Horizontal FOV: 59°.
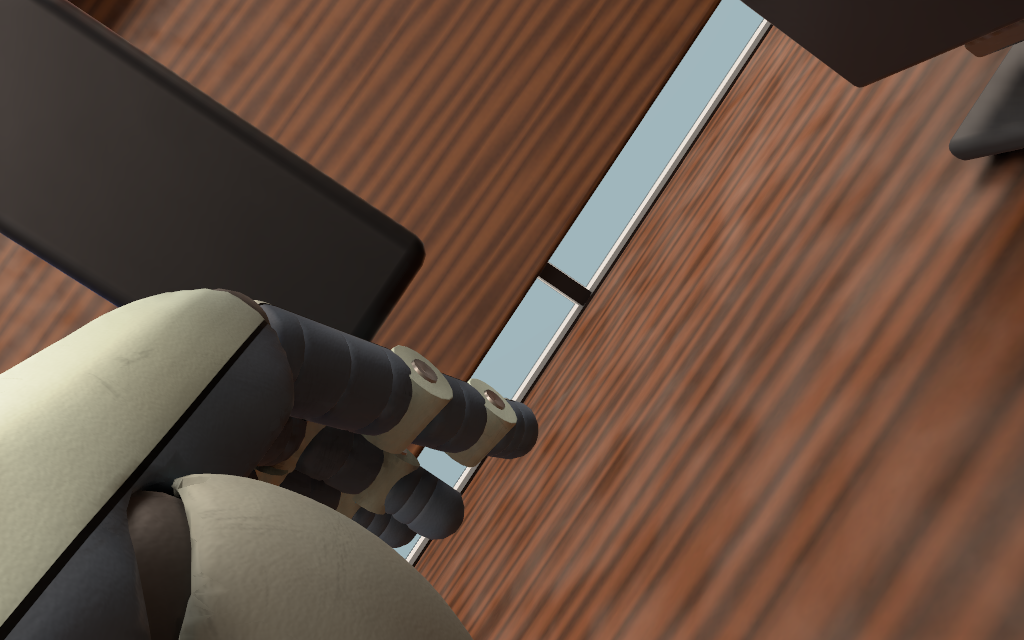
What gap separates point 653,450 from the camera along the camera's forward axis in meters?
0.43

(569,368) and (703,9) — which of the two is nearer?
(569,368)

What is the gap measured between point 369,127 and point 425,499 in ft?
3.37

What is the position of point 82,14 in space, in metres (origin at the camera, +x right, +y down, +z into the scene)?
(-0.073, -0.052, 0.153)

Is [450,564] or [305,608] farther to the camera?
[450,564]

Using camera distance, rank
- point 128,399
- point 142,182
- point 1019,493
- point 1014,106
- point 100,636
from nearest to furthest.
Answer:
point 100,636 < point 128,399 < point 142,182 < point 1019,493 < point 1014,106

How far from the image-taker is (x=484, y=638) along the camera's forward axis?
19.04 inches

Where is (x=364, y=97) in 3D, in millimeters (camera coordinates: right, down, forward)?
(-189, -285, 1150)

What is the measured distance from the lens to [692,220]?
24.62 inches

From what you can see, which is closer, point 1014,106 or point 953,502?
point 953,502

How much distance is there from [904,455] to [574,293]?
97.03 inches

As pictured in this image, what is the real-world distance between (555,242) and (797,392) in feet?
2.85

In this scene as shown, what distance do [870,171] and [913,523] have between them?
0.21 m

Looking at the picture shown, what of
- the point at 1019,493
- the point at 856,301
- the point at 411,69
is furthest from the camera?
the point at 411,69

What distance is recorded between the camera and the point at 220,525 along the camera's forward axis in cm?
7.7

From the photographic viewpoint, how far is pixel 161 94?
0.15 m

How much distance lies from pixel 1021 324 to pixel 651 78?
100.8cm

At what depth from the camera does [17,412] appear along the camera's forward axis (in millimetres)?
77

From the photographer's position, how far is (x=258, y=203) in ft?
0.51

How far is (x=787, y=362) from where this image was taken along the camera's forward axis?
1.155 feet

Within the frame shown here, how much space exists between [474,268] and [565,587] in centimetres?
78.3

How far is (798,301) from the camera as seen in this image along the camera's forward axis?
37.8cm

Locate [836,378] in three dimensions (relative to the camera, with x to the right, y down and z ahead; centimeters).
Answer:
(11.2, 2.0, 31.0)
